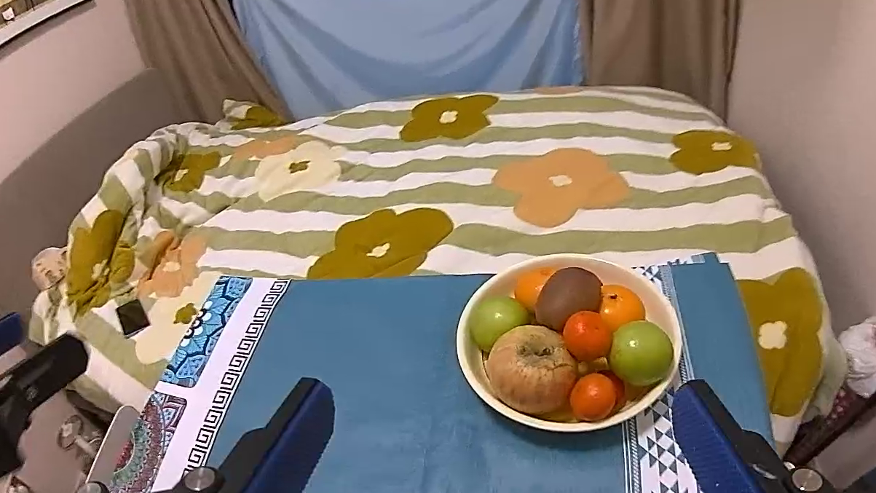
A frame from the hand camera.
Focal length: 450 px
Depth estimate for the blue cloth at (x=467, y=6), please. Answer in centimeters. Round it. The estimated depth of the blue cloth at (x=467, y=6) from the camera is 139 cm.
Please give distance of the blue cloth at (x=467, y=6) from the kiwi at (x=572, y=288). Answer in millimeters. A straight line from the blue cloth at (x=467, y=6) to the kiwi at (x=572, y=288) would be 1393 mm long.
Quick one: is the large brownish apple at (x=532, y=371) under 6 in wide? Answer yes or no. yes
